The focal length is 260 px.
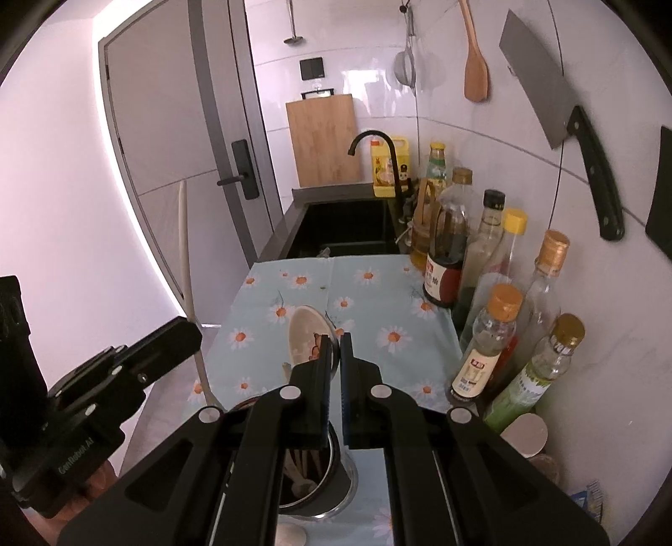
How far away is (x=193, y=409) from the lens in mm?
351

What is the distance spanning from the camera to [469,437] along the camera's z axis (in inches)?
2.17

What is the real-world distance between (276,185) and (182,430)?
1.122 meters

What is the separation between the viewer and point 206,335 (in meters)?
1.706

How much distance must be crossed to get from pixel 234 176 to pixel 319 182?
0.385 metres

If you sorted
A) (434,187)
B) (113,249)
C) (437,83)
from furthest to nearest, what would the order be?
(113,249) → (437,83) → (434,187)

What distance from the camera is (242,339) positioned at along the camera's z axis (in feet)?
1.549

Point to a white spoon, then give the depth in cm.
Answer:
[305, 332], 14.2 cm

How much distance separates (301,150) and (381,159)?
0.311m

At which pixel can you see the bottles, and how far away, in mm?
(483, 319), 235 mm

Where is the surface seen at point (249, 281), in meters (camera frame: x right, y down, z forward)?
(-0.211, 0.006, 0.626)

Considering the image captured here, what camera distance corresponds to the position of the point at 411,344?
1.378 feet

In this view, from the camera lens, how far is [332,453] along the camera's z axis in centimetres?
16.1

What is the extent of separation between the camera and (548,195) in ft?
0.709

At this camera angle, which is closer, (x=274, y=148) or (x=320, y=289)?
(x=320, y=289)

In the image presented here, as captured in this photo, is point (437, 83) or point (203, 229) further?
point (203, 229)

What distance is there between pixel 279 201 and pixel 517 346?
3.527 feet

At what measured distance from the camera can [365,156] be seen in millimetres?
928

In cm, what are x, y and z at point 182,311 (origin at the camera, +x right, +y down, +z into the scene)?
(-110.2, 24.2, 164.0)
